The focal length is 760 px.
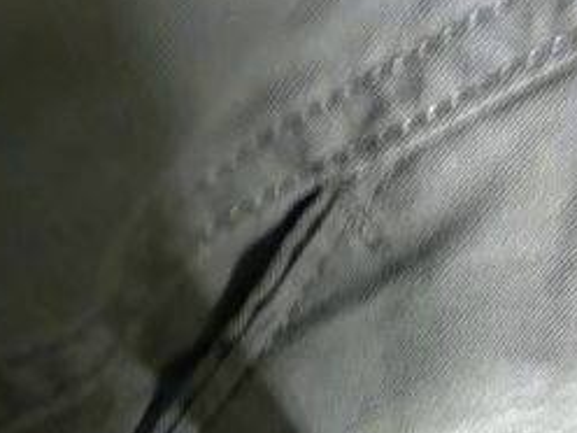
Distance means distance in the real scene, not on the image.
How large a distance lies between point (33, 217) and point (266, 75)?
0.110 ft

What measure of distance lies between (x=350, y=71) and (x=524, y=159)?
0.101 feet

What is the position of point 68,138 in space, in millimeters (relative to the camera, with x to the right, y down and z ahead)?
(-26, -9, 86)

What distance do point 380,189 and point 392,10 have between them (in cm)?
2.3

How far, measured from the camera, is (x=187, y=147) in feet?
0.303

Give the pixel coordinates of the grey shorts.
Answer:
[543, 187]

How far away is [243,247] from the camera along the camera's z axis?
0.096m

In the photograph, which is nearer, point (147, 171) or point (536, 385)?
point (147, 171)

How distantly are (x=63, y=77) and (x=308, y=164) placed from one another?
0.032m

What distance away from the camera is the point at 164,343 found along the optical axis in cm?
9.3

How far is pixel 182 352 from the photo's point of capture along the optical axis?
9.5cm

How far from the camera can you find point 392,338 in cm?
10.7

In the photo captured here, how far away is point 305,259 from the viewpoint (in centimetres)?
9.9

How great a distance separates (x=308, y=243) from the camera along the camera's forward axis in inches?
3.91

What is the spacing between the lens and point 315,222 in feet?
0.327

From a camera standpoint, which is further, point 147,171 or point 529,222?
point 529,222

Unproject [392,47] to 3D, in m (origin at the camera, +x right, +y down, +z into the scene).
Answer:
(0.013, -0.022, 0.103)
